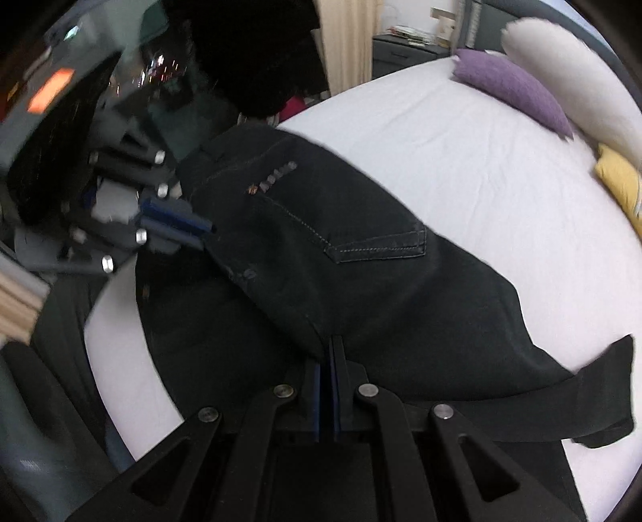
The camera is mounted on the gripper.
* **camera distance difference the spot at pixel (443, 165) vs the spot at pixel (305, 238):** 3.2 inches.
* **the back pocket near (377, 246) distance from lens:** 7.1 inches.
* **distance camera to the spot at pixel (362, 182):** 8.1 inches.
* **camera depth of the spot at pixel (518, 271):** 8.1 inches.
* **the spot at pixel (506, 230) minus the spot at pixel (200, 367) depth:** 2.1 inches.
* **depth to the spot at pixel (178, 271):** 8.4 inches.
